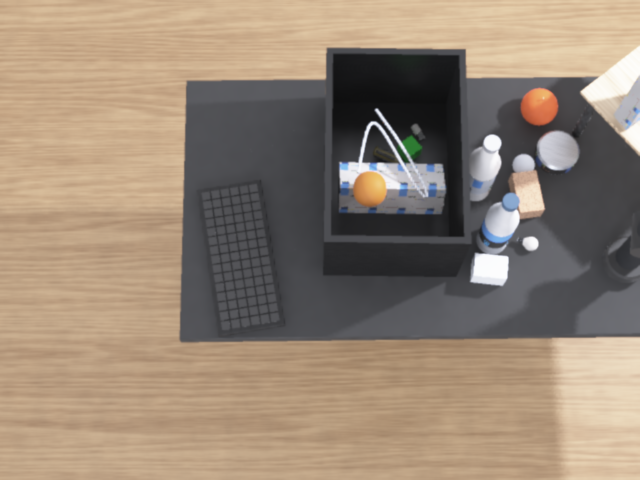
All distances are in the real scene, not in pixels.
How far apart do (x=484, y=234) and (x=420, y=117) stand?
30.5 centimetres

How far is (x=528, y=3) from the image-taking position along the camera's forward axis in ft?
10.408

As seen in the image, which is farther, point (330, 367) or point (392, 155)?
point (330, 367)

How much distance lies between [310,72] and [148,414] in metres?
1.053

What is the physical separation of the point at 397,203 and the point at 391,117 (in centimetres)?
25.0

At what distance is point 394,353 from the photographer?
286.3 centimetres

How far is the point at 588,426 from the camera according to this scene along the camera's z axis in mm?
2807

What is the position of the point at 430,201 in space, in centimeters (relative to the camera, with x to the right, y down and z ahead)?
(20.8, -7.2, 205.9)

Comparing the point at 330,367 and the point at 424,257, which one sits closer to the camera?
the point at 424,257

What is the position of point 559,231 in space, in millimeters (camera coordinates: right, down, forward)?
(474, -17, 2166)

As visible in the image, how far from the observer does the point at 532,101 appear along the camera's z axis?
7.155 ft

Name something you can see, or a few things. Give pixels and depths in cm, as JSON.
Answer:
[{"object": "can", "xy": [556, 152], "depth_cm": 217.9}]

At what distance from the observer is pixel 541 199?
2.141 metres

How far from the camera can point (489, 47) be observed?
10.268ft

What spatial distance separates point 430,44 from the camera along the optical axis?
3132 mm

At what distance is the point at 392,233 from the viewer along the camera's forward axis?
2.160 meters

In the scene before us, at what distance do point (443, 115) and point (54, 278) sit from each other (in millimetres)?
1232
